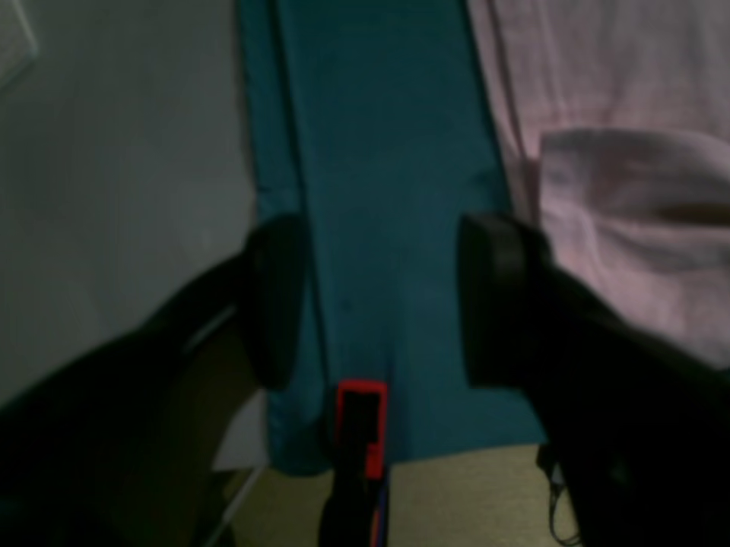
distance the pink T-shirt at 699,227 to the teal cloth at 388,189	166 millimetres
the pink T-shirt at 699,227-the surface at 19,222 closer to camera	the pink T-shirt at 699,227
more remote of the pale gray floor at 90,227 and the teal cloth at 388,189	the pale gray floor
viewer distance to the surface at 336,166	251 millimetres
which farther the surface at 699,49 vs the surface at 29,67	the surface at 29,67
